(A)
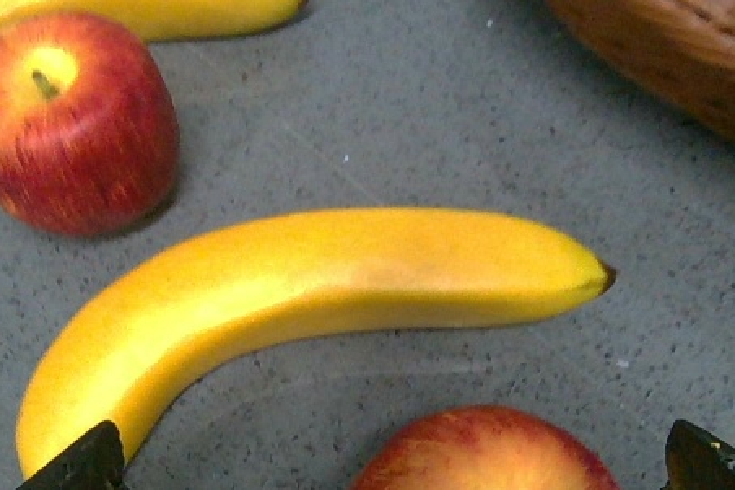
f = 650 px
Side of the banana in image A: left.
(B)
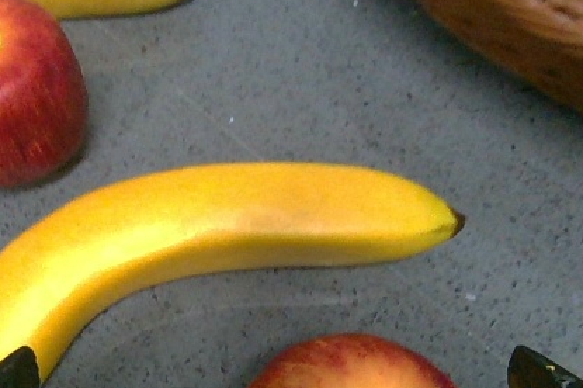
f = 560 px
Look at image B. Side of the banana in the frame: left.
